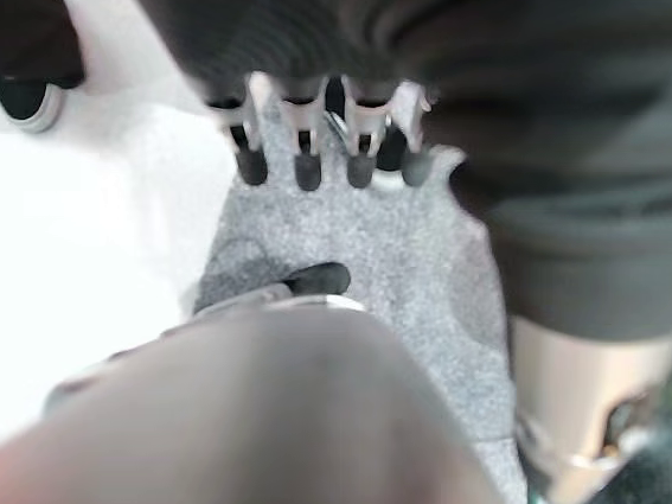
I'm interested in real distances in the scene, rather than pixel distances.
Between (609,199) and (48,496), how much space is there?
143 millimetres

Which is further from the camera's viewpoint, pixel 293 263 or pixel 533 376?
pixel 293 263

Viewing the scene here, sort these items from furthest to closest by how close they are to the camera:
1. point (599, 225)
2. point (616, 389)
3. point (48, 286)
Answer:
1. point (48, 286)
2. point (616, 389)
3. point (599, 225)

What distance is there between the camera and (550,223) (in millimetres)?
64

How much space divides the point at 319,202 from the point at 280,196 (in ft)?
0.23

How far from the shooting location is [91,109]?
66.9cm

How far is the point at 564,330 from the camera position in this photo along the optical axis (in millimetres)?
81

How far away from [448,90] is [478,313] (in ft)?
2.14

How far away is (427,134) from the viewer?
0.07 m

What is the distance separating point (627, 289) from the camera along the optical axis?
69mm

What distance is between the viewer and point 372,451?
0.413 feet

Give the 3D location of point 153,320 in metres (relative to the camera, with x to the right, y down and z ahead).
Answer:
(-0.313, 0.118, 0.636)

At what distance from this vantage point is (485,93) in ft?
0.18

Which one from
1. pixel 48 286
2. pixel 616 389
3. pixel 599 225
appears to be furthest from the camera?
pixel 48 286

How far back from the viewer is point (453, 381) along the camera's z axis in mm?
639

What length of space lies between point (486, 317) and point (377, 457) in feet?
1.93

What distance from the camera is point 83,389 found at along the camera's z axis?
0.495 ft

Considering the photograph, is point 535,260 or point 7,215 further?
point 7,215

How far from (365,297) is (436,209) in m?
0.20

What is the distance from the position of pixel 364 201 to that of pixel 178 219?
32.9 centimetres

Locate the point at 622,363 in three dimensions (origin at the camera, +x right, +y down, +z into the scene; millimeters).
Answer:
(63, 25, 81)

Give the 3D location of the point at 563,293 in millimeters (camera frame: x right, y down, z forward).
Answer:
(45, 8, 74)

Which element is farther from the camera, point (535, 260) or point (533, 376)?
point (533, 376)
